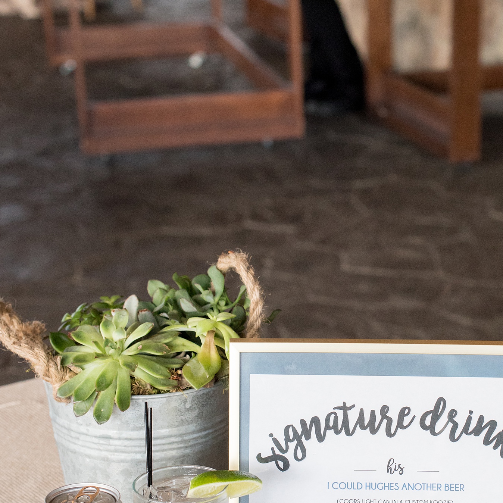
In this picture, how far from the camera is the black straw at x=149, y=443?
46.2 in.
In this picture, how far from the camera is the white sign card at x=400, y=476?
47.2 in.
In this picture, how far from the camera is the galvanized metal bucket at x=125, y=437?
48.6 in.
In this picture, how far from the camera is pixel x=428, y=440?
47.2 in.
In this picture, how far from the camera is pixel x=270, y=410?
47.3 in.
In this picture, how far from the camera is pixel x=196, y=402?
48.6 in.
